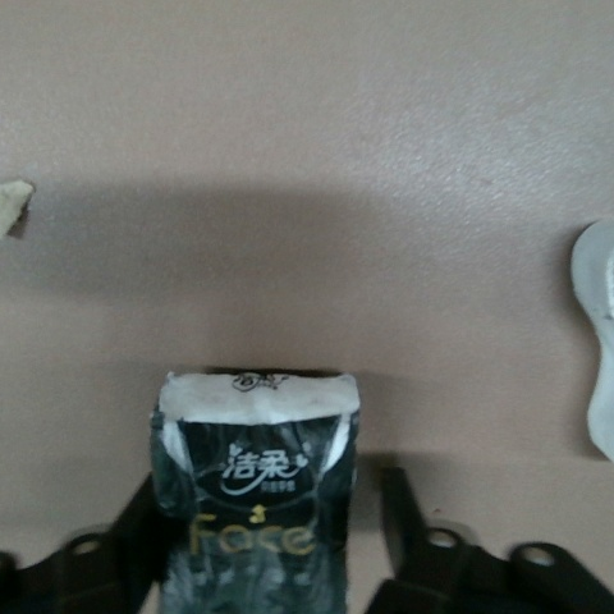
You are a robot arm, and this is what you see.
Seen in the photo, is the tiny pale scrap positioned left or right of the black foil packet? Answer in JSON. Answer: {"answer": "left"}
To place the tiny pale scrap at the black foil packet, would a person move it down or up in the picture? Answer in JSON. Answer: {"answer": "down"}
